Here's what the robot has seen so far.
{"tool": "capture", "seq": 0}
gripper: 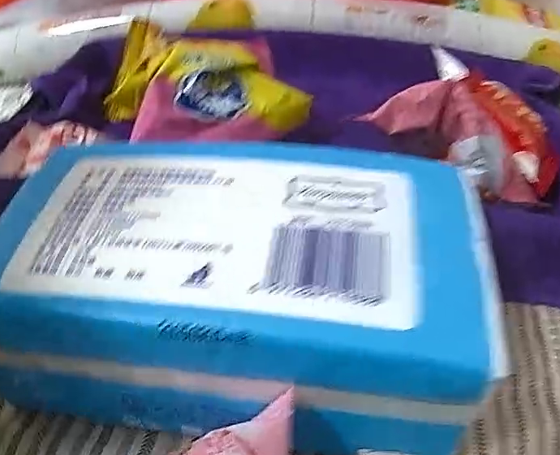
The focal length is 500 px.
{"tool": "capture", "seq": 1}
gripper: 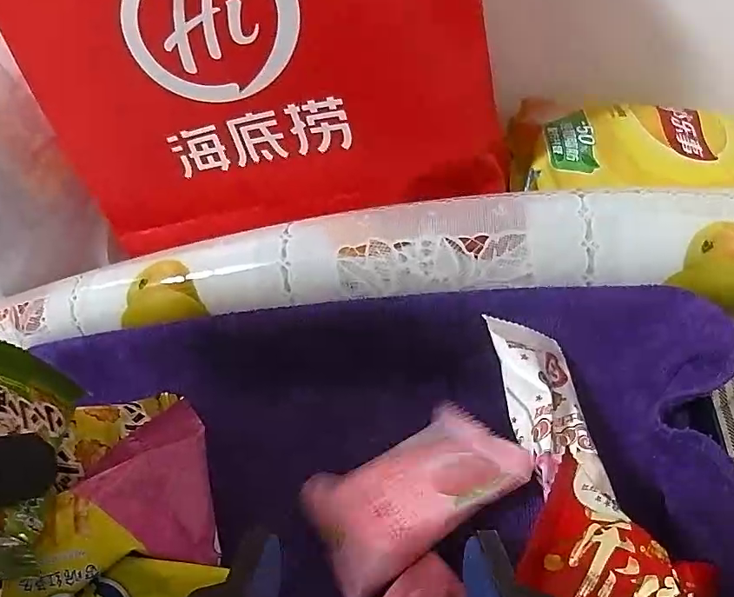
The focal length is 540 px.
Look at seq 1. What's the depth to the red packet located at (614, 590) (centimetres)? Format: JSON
{"estimate_cm": 10.4}
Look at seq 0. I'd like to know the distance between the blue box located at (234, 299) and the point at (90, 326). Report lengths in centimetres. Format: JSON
{"estimate_cm": 3.8}
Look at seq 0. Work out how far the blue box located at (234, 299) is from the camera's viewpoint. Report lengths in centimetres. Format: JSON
{"estimate_cm": 12.1}
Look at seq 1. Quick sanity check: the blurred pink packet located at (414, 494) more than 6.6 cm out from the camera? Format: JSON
{"estimate": true}
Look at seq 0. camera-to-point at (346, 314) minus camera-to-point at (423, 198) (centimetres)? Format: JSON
{"estimate_cm": -3.3}
